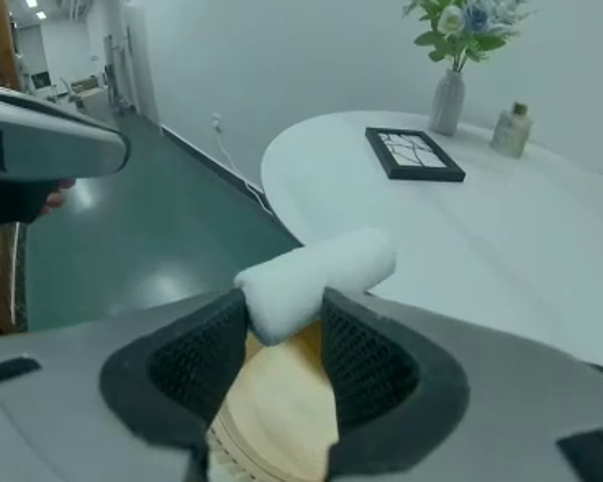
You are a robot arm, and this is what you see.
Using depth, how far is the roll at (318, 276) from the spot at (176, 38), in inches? 75.3 inches
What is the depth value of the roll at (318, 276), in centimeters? 12.1 centimeters
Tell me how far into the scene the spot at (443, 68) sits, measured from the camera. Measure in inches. 19.0 inches
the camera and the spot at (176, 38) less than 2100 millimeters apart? Yep
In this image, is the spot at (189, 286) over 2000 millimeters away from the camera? Nope
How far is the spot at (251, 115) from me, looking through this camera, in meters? 1.076 meters
